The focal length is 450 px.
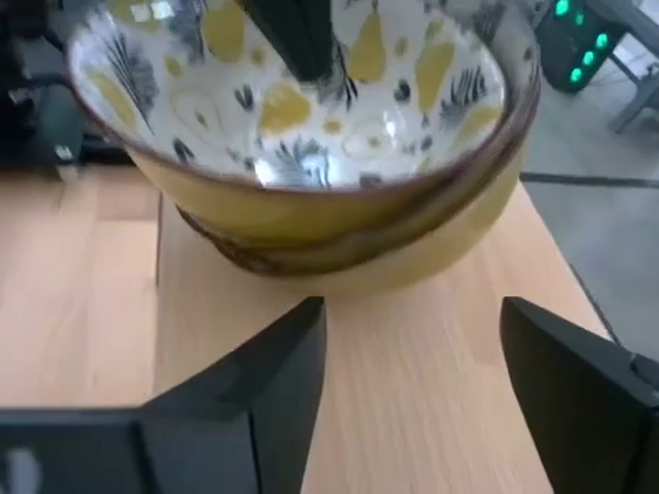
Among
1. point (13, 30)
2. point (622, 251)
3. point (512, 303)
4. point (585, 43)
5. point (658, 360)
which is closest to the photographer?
point (512, 303)

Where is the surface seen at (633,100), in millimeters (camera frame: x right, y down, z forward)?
(1797, -866, 2493)

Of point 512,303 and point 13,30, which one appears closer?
point 512,303

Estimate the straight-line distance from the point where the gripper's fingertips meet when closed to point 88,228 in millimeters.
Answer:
318

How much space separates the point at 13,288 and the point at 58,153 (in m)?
0.11

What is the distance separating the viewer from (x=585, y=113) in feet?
8.12

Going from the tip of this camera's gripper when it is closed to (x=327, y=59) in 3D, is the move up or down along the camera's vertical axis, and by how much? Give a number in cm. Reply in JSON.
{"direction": "up", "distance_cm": 7.5}

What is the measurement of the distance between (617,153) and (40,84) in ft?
8.75

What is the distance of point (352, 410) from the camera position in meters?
0.16

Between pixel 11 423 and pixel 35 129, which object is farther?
pixel 35 129

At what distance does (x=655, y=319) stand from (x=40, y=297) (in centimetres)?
200.7

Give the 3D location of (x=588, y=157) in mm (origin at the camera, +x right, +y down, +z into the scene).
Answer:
(1331, -463, 2193)

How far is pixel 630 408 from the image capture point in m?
0.06

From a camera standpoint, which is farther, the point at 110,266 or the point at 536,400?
the point at 110,266

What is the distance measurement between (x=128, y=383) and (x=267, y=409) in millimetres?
260

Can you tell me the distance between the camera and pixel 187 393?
0.06m

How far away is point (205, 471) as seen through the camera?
1.97 inches

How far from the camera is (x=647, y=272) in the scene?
1802 mm

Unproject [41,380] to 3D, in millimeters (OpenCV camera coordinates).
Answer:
(-171, 80, 279)

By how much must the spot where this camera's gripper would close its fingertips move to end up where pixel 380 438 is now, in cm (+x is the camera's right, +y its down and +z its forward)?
(-0.1, 4.8, 4.7)

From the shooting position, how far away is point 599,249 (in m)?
1.81

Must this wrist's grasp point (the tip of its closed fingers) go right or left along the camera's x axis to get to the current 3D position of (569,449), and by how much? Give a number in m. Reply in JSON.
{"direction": "right", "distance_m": 0.022}

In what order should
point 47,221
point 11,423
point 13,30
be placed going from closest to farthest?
point 11,423, point 13,30, point 47,221

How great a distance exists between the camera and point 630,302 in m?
1.66

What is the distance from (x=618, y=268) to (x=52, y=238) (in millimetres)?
2008

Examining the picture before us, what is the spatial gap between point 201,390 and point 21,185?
37.4 cm

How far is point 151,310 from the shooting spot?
32.4 cm
